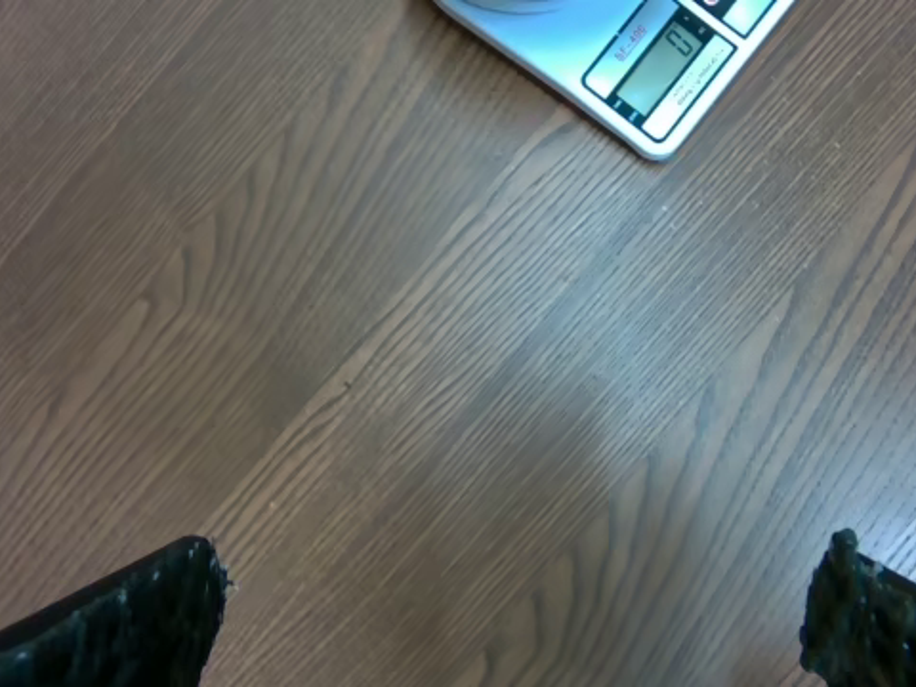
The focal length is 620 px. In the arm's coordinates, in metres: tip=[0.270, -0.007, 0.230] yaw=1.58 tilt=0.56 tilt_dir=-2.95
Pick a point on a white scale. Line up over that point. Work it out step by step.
White scale: at (642, 58)
Going straight down, the gripper lands at: (566, 447)
Error right in the image ~ 0.041 m
Error up in the image ~ 0.207 m
Image right, in the arm's axes = (cos(yaw), sin(yaw)) = (cos(1.58), sin(1.58)) = (-0.009, 1.000)
Image up, in the arm's axes = (-sin(yaw), cos(yaw)) = (-1.000, -0.009)
Move = error right * image right + error up * image up = 0.041 * (-0.009, 1.000) + 0.207 * (-1.000, -0.009) = (-0.207, 0.039) m
Goal = tip + move = (0.270, -0.007) + (-0.207, 0.039) = (0.063, 0.032) m
Length of the move = sqrt((-0.207)**2 + 0.039**2) = 0.211 m
Lined up before the move (within 0.02 m)? 0.211 >= 0.02, so no
